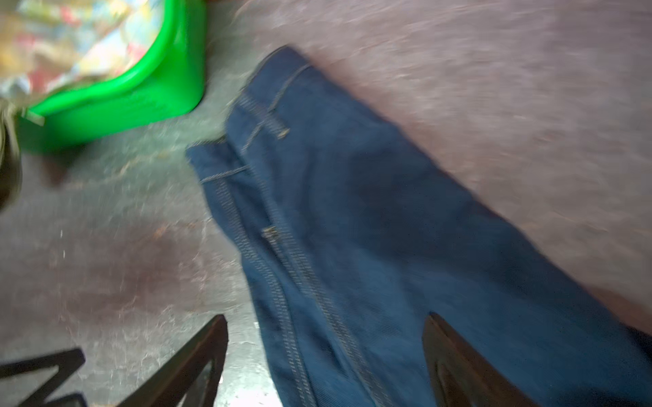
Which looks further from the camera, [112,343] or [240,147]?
[112,343]

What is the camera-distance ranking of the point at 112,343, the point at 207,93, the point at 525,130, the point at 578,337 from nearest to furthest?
the point at 578,337 → the point at 525,130 → the point at 112,343 → the point at 207,93

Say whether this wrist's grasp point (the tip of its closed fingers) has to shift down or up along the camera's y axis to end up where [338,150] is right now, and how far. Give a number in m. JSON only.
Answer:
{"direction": "up", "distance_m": 0.092}

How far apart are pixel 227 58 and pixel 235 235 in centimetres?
25.1

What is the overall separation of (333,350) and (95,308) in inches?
11.33

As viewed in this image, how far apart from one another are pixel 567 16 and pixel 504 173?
0.612ft

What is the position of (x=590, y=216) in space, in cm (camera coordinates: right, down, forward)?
(23.3, 1.5, 19.9)

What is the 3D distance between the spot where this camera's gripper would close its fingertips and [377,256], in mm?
111

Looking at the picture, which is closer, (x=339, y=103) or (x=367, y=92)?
(x=339, y=103)

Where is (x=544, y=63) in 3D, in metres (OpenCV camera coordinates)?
(0.233, -0.131, 0.239)

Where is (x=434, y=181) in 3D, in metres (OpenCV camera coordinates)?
(0.095, -0.012, 0.193)

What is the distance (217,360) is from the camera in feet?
0.28

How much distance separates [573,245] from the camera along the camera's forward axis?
0.642ft

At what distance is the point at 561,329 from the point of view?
164mm

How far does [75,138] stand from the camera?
0.32m

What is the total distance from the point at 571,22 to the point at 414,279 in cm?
31.0

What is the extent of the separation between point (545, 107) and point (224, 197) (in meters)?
0.33

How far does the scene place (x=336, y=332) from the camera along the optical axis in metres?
0.19

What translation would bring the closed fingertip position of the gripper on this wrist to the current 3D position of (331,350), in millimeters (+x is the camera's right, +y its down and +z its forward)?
(10, 73, 103)

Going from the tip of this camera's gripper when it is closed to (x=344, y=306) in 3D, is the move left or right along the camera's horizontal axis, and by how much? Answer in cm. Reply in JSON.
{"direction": "right", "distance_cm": 2.1}

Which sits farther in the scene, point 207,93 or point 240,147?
point 207,93

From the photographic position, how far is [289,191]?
0.22 metres

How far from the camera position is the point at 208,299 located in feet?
0.81

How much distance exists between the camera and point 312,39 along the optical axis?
308 mm

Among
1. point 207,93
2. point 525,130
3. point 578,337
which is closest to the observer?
point 578,337

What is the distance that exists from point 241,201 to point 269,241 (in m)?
0.05

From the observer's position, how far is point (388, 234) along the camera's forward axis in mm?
195
